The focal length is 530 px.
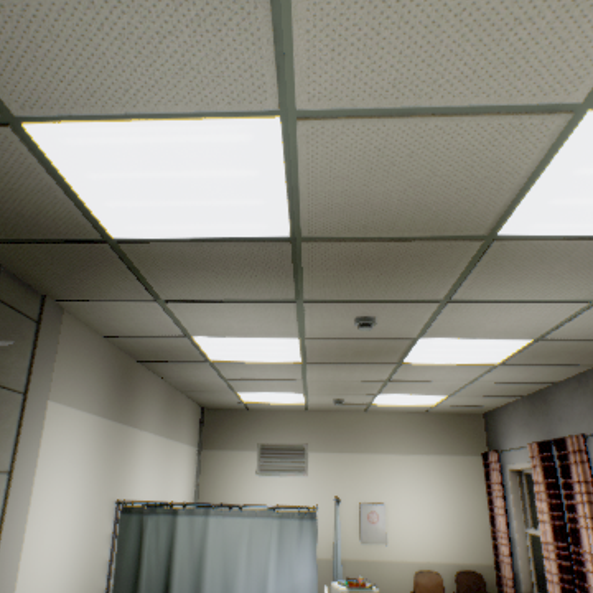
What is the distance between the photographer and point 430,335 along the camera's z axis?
451 centimetres

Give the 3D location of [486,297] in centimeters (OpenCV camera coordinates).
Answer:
(127, 0, 360)

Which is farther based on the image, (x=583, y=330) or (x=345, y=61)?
(x=583, y=330)

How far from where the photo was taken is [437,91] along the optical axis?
5.64 feet

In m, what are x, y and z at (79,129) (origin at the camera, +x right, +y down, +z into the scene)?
(-0.80, -0.62, 1.90)

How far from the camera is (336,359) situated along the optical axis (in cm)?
545

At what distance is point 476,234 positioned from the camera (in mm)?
2708

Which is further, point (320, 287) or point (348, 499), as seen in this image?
point (348, 499)

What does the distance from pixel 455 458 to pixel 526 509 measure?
54.6 inches

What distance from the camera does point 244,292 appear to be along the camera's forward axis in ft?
11.7

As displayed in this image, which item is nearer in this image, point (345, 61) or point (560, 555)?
point (345, 61)

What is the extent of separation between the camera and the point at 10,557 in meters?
3.24

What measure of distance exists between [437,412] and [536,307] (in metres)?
5.74

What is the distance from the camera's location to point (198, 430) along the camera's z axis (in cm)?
882

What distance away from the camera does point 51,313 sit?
373 centimetres

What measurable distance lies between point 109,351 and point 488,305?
3.32 metres

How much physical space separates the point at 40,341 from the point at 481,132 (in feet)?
10.1

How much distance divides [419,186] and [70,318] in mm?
2982

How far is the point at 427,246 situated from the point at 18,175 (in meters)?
2.01

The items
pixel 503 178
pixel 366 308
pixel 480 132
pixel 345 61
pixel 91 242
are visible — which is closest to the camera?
pixel 345 61

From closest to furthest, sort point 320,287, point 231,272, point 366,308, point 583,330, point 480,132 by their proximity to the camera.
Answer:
point 480,132 < point 231,272 < point 320,287 < point 366,308 < point 583,330

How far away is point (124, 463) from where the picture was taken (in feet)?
17.4

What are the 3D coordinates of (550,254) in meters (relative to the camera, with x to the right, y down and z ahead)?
(1.38, -0.23, 2.93)
